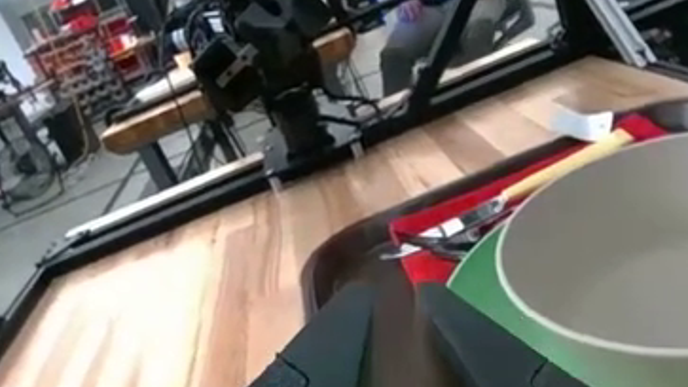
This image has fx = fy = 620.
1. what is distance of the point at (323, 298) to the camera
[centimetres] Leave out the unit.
45.1
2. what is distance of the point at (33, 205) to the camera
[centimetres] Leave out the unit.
502.2
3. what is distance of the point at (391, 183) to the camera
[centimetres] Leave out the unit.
63.5
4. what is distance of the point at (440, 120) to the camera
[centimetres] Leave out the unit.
75.0
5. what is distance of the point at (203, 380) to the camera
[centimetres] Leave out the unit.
44.1
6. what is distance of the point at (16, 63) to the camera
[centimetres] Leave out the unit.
497.2
